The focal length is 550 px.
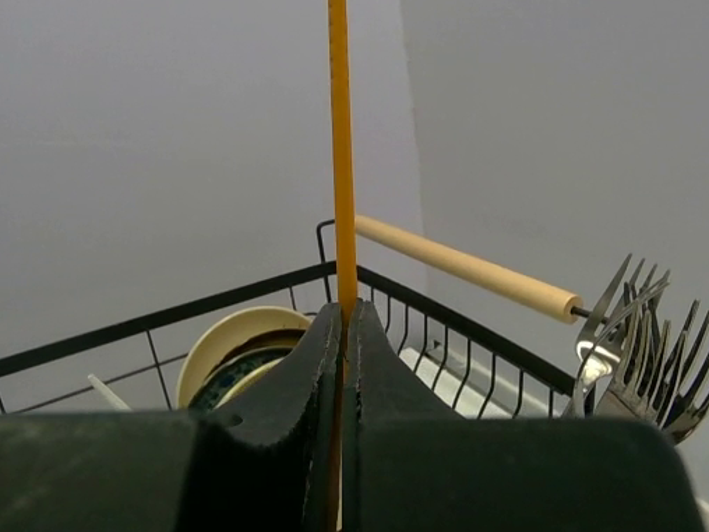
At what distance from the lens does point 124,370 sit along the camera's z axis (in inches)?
22.05

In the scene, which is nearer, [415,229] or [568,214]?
[568,214]

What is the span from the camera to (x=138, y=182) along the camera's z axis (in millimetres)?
519

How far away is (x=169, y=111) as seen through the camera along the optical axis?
0.515 metres

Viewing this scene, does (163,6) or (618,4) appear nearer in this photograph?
(618,4)

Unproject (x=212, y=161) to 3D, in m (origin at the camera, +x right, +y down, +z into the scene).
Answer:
(-0.140, -0.104, 0.546)

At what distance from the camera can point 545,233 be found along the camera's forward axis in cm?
50.3

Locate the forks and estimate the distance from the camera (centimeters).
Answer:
(653,353), 22.2 centimeters

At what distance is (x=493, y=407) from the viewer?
55.6 cm

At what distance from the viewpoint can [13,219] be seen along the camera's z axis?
482 mm

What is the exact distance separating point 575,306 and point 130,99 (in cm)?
41.6

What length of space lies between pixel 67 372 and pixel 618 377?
0.497 m

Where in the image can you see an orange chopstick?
(338, 144)

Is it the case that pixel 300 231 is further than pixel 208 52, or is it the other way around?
pixel 300 231

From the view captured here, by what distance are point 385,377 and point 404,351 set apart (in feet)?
1.931

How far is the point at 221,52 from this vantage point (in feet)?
1.713

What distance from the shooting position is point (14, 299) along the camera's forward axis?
498 mm

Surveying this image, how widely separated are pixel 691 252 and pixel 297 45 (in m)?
0.405

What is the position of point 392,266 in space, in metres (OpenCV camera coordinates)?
(0.047, -0.001, 0.677)
